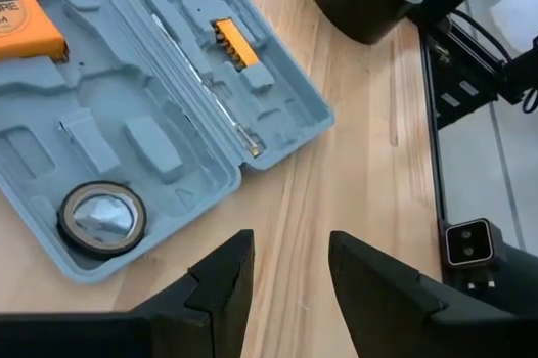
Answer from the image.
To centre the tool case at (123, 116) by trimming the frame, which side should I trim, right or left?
Right.
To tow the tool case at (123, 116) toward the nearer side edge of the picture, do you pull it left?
Yes.
